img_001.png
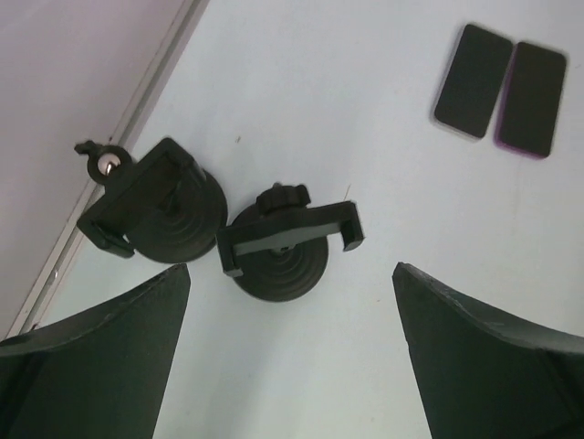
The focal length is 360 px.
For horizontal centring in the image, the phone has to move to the left.
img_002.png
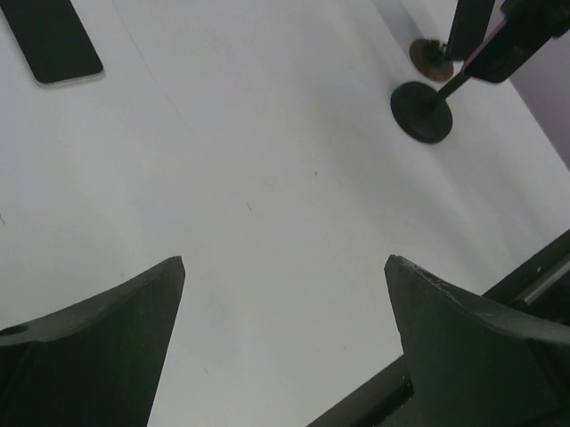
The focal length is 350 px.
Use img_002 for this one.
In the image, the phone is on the left.
